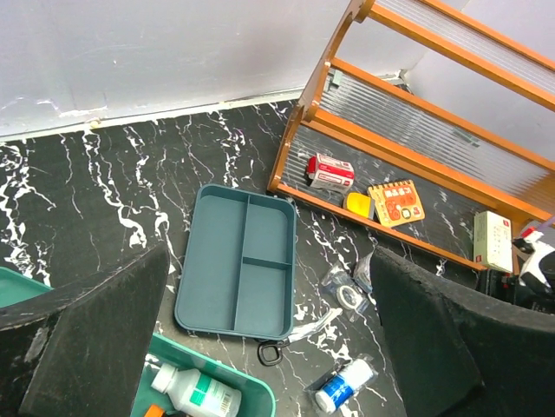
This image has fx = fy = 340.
How far from the camera would you say the spot at (357, 286) is?
(1) 37.2 centimeters (2) 54.3 centimeters (3) 116.1 centimeters (4) 79.4 centimeters
(2) 54.3 centimeters
Find the distance between the spot at (421, 354) and the camera.
(1) 33.1 centimeters (2) 9.8 centimeters (3) 18.0 centimeters
(2) 9.8 centimeters
What's the distance from my viewpoint to the spot at (499, 121)?
(1) 49.5 centimeters (2) 73.0 centimeters
(2) 73.0 centimeters
Which is nearer in depth, the spot at (120, 15) or the spot at (173, 149)?
(1) the spot at (120, 15) (2) the spot at (173, 149)
(1) the spot at (120, 15)
In this photo, does the spot at (126, 170) lie less than 100 centimeters from the point the shot was taken from?
(1) Yes (2) No
(1) Yes
